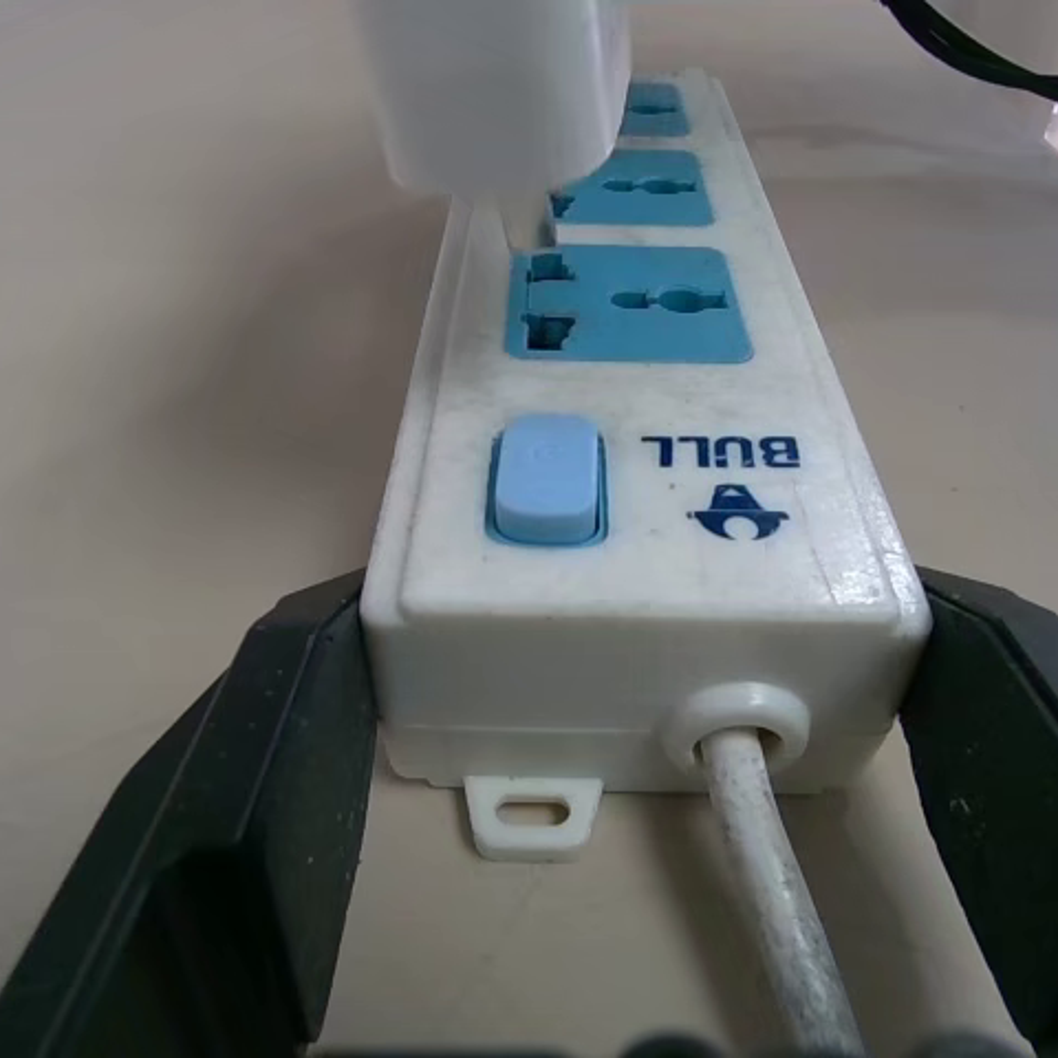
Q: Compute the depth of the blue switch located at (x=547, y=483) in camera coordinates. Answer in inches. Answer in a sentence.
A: In this image, the depth of the blue switch located at (x=547, y=483) is roughly 3.6 inches.
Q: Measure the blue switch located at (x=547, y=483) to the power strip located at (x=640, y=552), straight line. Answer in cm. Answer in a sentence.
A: A straight line from the blue switch located at (x=547, y=483) to the power strip located at (x=640, y=552) would be 1.2 centimetres long.
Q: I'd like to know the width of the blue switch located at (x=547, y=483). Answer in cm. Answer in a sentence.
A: The real width of the blue switch located at (x=547, y=483) is roughly 1.2 centimetres.
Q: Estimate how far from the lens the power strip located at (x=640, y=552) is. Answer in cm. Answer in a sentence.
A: From the lens, the power strip located at (x=640, y=552) is about 9.0 centimetres away.
